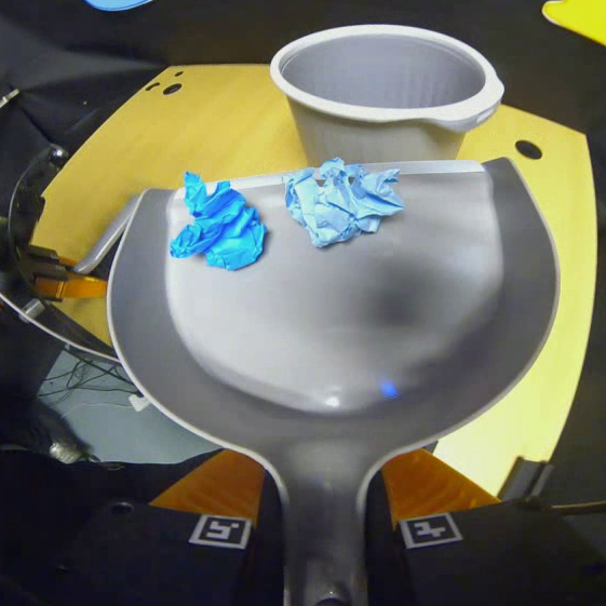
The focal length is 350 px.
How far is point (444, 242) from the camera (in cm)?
15.0
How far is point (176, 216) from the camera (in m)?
0.17
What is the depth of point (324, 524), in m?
0.08
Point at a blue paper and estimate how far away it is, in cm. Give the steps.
Pixel: (341, 205)
Edges: (291, 214), (395, 182)
Span in pixels = √((395 − 291)² + (214 − 182)²) = 109 px
True span ≈ 5.3 cm
Depth = focal length × true span / span in pixels = 350 × 5.3 / 109 = 17.0 cm
